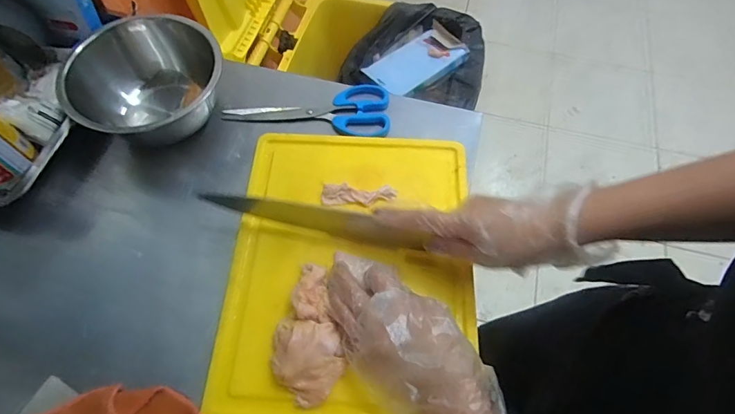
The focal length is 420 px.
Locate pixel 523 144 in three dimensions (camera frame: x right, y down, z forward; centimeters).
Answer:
(55.5, -22.2, 150.9)

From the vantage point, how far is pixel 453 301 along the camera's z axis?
1.362 feet

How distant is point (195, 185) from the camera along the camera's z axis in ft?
1.645

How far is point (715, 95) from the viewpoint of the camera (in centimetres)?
156.7

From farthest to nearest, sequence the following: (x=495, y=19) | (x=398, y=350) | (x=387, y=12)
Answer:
(x=495, y=19), (x=387, y=12), (x=398, y=350)

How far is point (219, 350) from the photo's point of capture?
399 mm

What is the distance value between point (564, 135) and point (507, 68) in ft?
1.076

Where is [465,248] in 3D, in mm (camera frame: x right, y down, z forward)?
(87, 37, 375)

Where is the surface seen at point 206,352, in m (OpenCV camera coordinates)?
(-0.152, 0.138, 0.403)

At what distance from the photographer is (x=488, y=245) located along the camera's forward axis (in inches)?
13.95

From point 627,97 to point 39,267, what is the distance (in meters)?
1.788

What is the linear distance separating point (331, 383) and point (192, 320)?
0.506ft

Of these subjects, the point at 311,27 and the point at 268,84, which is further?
the point at 311,27

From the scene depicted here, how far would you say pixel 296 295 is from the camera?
392mm

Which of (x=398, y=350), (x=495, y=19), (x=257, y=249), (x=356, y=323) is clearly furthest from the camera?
(x=495, y=19)

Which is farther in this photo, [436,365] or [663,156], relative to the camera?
[663,156]

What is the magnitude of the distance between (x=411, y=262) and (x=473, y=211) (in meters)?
0.098

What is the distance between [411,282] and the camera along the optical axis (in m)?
0.422

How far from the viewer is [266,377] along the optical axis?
38.3cm

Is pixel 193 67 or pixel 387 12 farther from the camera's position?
pixel 387 12

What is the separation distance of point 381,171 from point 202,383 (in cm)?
28.1

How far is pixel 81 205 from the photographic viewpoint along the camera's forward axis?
0.492 meters

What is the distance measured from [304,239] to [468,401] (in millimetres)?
219
